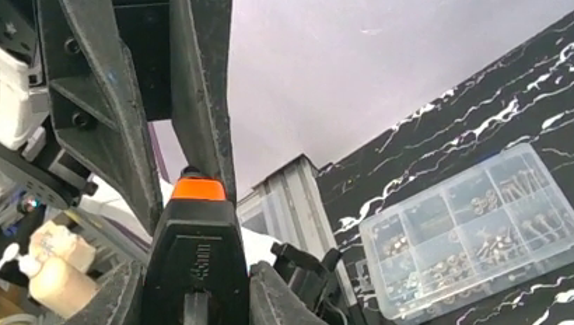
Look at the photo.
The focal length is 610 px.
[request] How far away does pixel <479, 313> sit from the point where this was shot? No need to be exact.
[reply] 62 cm.
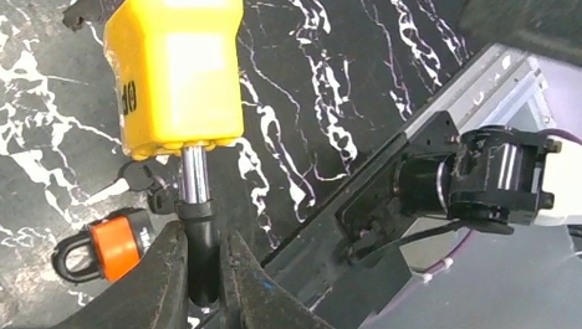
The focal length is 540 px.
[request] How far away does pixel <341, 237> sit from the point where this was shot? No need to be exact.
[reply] 53 cm.
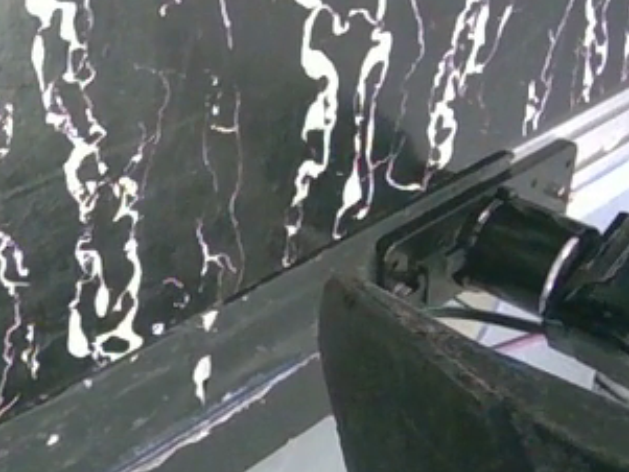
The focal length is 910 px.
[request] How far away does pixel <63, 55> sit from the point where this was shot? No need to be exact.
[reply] 32 cm.
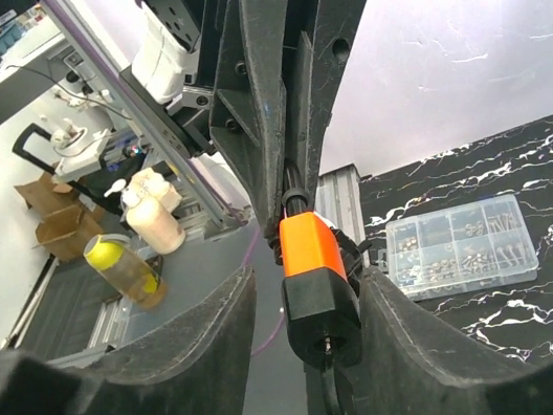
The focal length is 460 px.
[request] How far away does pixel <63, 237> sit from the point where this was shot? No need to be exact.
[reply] 253 cm.
